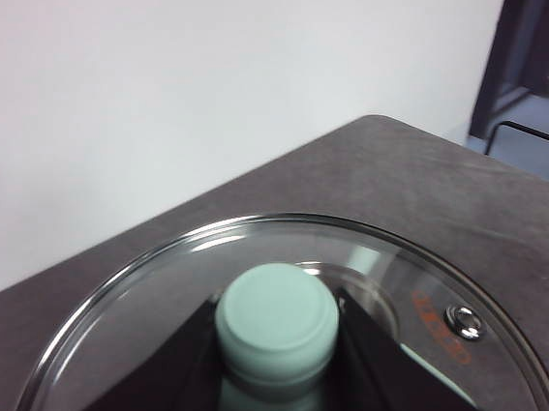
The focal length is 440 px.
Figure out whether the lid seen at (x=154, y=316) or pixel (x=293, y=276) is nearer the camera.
pixel (x=293, y=276)
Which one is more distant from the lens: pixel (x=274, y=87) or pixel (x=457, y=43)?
pixel (x=457, y=43)
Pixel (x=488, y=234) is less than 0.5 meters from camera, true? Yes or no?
no
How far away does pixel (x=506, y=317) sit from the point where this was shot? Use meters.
approximately 0.145 meters
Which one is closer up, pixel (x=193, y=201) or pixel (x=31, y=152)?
pixel (x=31, y=152)
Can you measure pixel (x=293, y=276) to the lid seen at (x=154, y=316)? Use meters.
approximately 0.067 meters
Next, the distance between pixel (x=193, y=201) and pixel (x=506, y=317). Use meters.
approximately 0.705 meters
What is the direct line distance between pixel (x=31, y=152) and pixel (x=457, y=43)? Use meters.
approximately 1.163 meters
